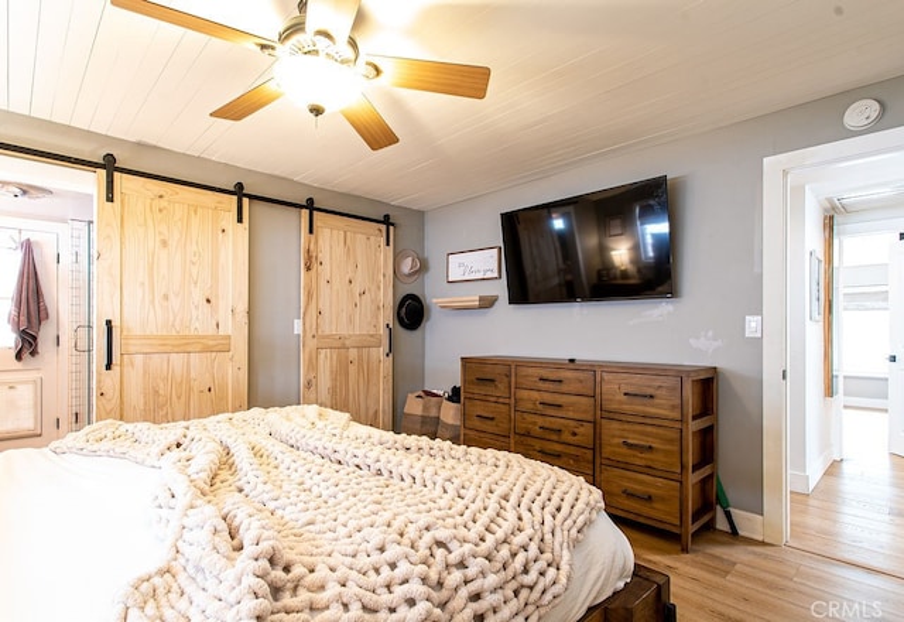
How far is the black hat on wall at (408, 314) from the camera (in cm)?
425.8
